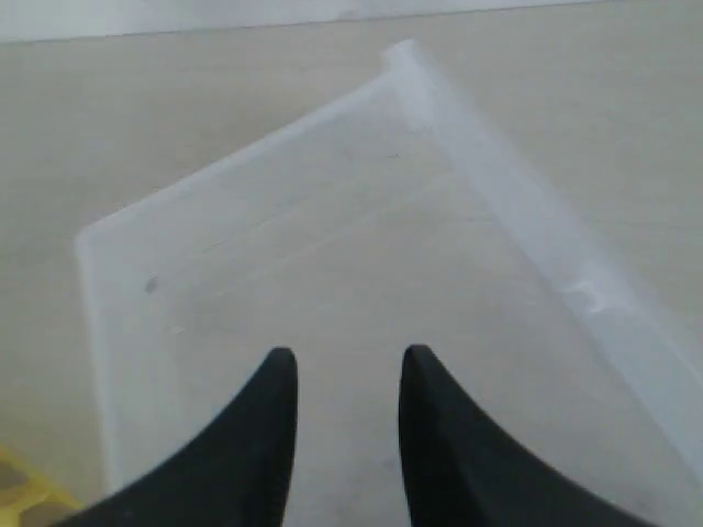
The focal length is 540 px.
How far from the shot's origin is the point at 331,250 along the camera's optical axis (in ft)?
1.147

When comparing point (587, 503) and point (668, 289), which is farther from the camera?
point (668, 289)

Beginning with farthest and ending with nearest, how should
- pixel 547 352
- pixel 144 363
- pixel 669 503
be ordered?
1. pixel 144 363
2. pixel 547 352
3. pixel 669 503

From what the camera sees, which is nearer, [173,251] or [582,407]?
[582,407]

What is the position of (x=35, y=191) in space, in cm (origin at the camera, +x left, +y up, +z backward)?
(26.6, 4.2, -46.4)

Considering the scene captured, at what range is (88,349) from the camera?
0.358 meters

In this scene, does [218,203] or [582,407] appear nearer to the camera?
[582,407]

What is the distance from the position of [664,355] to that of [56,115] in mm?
530

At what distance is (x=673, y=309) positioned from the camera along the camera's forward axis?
0.275 m

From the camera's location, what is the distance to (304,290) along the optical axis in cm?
33.9

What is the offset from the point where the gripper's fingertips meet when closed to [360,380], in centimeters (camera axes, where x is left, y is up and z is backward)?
(-0.7, -4.5, -17.6)

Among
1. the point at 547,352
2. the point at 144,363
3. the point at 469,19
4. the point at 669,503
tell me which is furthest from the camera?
the point at 469,19

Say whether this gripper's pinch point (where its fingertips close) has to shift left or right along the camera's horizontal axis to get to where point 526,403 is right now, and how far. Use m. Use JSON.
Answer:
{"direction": "right", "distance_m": 0.088}

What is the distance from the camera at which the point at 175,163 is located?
0.439 metres

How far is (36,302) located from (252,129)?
0.204 m

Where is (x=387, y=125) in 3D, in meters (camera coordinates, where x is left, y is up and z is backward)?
(-0.027, 0.084, -0.393)

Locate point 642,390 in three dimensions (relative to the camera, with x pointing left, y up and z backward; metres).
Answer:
(-0.138, -0.070, -0.258)

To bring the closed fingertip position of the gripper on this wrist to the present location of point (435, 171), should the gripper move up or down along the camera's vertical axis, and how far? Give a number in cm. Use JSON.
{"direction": "up", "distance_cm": 7.8}

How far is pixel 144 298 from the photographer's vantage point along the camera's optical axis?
0.369m

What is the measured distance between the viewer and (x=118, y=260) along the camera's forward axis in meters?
0.395

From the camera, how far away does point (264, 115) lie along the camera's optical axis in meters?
0.444

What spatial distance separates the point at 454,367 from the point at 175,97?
35.3cm

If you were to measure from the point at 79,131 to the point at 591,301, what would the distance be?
1.467ft

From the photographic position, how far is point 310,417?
293mm

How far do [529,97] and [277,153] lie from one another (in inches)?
7.31

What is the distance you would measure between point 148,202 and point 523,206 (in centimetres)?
27.6

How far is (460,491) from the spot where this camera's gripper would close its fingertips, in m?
0.052
